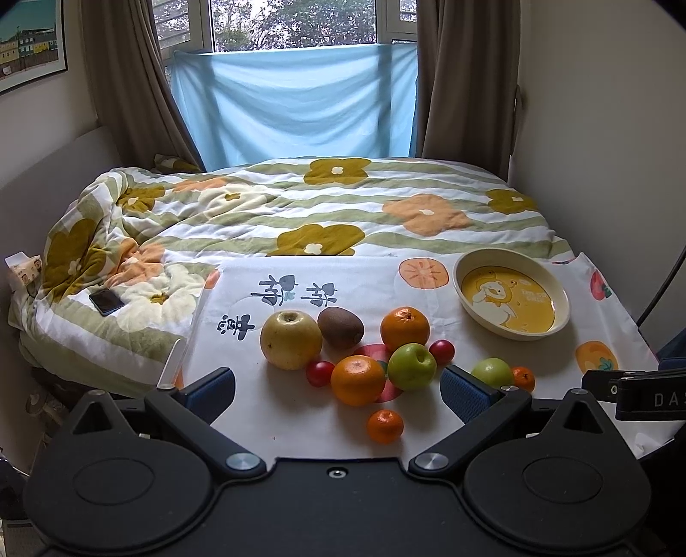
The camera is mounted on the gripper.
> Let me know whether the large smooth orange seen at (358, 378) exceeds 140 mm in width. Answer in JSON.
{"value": false}
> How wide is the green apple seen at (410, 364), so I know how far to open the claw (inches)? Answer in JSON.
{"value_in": 2.1}
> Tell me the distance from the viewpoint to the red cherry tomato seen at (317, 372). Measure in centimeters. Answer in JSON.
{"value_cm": 34.6}
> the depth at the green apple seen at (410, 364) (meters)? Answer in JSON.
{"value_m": 0.324}
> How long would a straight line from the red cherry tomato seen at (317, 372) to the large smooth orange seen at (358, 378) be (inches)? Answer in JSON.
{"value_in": 2.0}
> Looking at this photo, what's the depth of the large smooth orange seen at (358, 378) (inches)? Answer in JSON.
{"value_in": 12.5}
